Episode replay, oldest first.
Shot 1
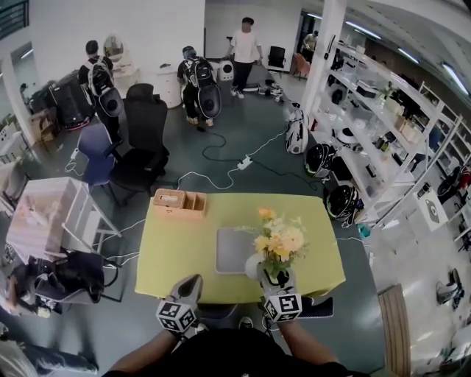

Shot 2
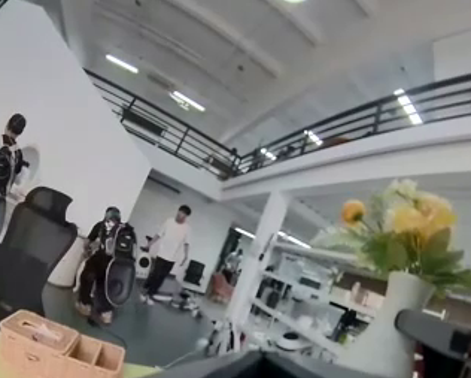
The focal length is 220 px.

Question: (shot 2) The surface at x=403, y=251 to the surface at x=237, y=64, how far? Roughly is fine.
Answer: 7.3 meters

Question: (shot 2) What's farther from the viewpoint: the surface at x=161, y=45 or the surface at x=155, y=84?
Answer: the surface at x=155, y=84

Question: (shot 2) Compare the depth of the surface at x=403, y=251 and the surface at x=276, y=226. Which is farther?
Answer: the surface at x=276, y=226

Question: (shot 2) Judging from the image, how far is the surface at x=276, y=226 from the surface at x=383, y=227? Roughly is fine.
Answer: 3.2 meters

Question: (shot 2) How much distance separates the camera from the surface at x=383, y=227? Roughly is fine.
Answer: 0.2 meters

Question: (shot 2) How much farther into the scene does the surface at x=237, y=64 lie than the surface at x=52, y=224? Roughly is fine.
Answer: 5.3 meters

